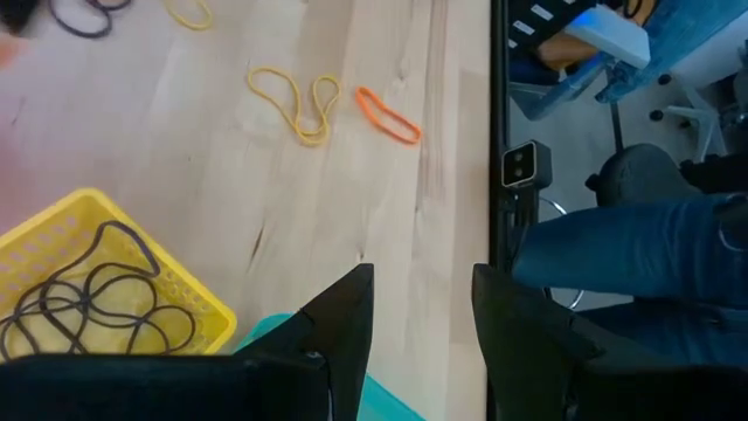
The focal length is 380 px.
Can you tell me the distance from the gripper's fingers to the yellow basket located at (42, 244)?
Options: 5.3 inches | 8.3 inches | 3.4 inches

8.3 inches

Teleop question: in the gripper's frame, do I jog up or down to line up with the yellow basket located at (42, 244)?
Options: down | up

down

